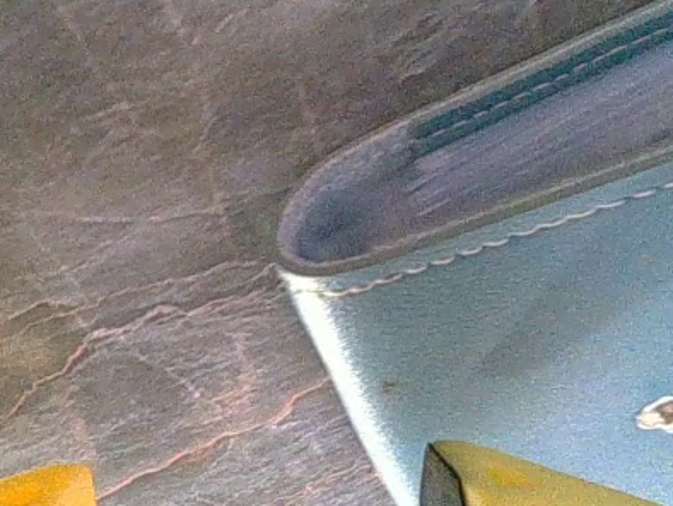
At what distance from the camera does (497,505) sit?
0.248 feet

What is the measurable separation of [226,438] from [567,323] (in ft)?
0.22

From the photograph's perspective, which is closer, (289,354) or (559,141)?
(559,141)

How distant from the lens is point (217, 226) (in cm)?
9.0

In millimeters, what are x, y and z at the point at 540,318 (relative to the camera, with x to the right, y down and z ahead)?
(23, 7, 80)

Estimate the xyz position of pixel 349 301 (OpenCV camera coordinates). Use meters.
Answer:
(0.001, 0.005, 0.076)

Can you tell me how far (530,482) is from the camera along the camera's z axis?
0.266 ft

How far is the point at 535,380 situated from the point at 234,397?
5.0cm

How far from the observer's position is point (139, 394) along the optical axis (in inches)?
4.12

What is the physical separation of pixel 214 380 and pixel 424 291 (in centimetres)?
4.9

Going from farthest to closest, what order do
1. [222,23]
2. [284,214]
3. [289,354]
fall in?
[289,354] → [284,214] → [222,23]

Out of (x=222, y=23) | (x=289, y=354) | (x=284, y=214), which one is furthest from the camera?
(x=289, y=354)

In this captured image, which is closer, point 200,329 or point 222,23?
point 222,23

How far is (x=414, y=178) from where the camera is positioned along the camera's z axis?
0.08 meters

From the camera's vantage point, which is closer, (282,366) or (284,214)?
(284,214)

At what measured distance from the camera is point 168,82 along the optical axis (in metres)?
0.07

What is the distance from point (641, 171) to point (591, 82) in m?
0.03

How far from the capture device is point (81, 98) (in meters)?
0.07

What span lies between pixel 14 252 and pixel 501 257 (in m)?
0.06

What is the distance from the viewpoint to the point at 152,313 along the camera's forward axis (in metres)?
0.10

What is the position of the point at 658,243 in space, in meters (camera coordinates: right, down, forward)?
(0.034, -0.001, 0.076)

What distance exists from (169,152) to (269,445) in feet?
0.23

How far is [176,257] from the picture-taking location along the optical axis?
0.295 ft
